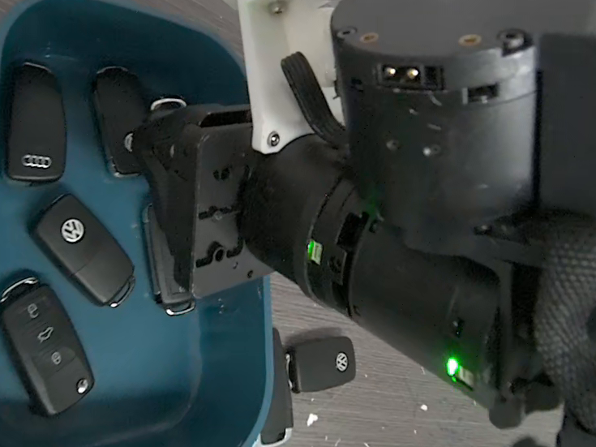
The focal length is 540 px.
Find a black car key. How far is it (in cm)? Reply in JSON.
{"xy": [37, 327], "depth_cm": 29.2}
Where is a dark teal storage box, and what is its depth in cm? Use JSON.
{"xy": [156, 436], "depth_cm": 32.0}
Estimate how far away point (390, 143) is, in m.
0.13
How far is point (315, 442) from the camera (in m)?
0.41
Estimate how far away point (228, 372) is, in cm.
33.7
